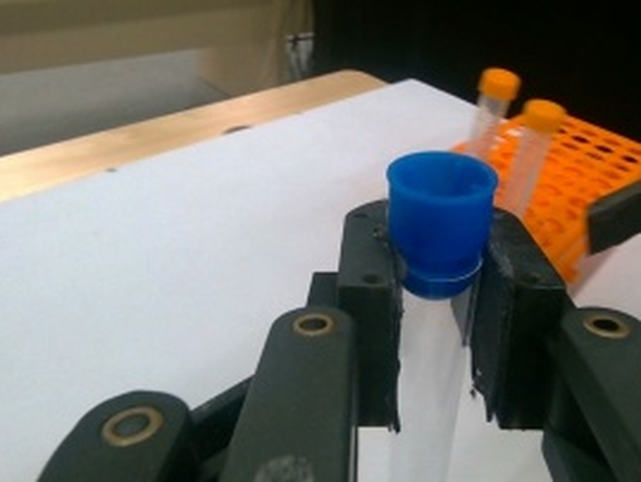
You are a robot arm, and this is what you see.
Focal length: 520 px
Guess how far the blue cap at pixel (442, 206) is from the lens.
Depth: 8.2cm.
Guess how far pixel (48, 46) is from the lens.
Depth: 141.2cm.
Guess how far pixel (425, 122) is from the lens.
Depth: 54.9cm.
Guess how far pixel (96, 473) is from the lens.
Depth: 5.5cm.
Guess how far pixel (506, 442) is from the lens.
Depth: 25.2cm.
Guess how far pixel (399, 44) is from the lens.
Depth: 143.6cm.
